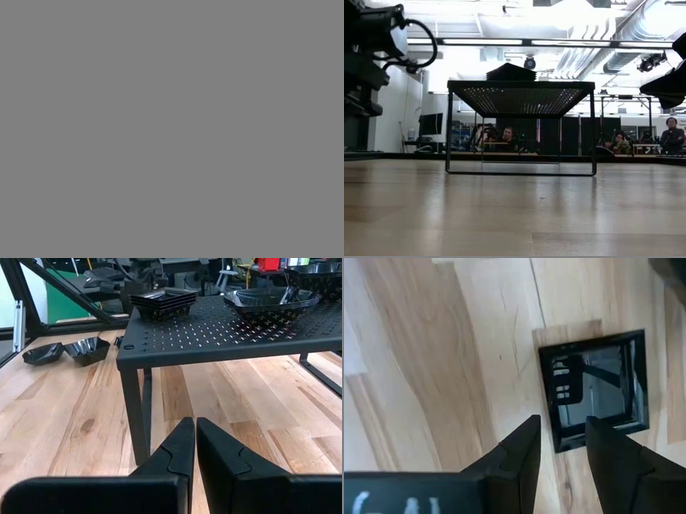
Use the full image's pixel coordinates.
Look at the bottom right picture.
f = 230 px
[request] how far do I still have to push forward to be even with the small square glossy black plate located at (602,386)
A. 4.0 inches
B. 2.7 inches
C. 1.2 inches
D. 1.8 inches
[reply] D
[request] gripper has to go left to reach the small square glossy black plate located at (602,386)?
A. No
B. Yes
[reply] A
